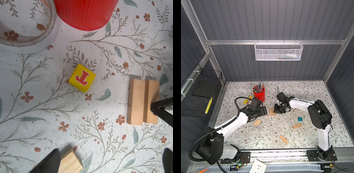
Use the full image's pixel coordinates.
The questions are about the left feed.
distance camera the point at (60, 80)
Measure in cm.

18.6 cm.

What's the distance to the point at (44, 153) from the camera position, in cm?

17.4 cm.

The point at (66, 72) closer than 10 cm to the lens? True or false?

False.

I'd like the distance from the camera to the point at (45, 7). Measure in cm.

19.2 cm.

